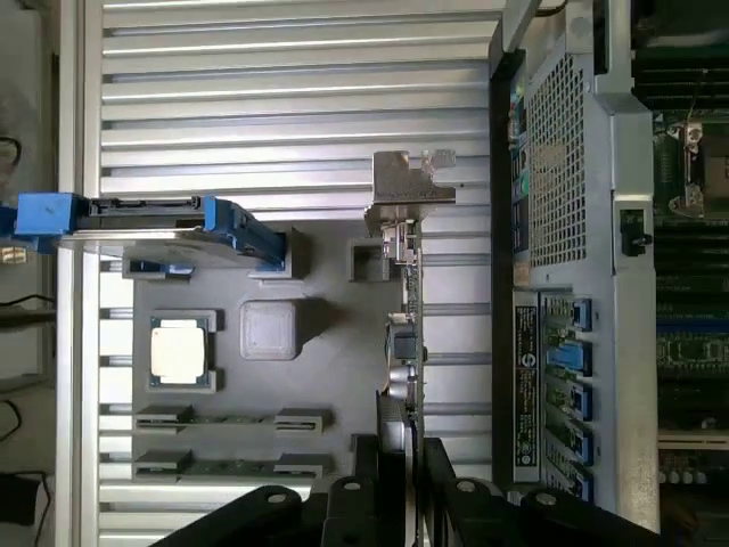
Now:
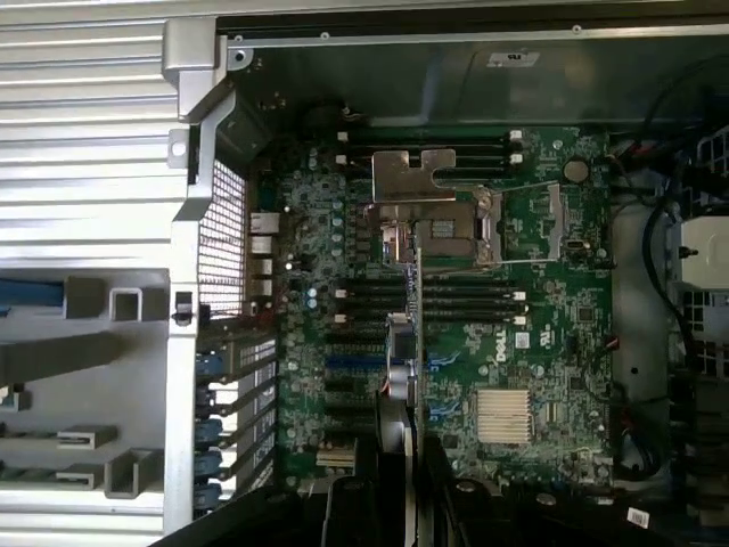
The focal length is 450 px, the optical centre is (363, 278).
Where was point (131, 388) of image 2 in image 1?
[350, 362]
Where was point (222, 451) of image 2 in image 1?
hidden
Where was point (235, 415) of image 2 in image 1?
hidden
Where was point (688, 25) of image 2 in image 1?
out of view
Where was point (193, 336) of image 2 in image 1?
[649, 269]
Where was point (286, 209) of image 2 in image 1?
hidden
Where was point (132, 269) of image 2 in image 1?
[346, 221]
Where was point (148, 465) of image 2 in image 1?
hidden
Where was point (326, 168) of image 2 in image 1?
hidden
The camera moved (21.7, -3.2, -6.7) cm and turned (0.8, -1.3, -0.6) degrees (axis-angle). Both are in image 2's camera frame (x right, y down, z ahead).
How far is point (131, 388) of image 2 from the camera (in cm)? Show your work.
Same point in image 1: (350, 362)
Lens distortion: small
With the camera's turn undone = (350, 362) rotated by (-0.8, 1.3, 0.6) degrees = (359, 368)
Shift in x = 359 - 131 = 228 px
Pixels from centre = 359 - 363 = -4 px
Depth = (focal length × move right - pixels from centre × move ahead) / shift = (450 × 21.7 - (-4) × (-6.7)) / 228 = (9765 - 26.8) / 228 = 9738.2 / 228 = 42.7 cm
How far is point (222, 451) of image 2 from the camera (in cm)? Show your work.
Same point in image 1: hidden, so can't triangulate
Estimated depth ≈ 28.4 cm
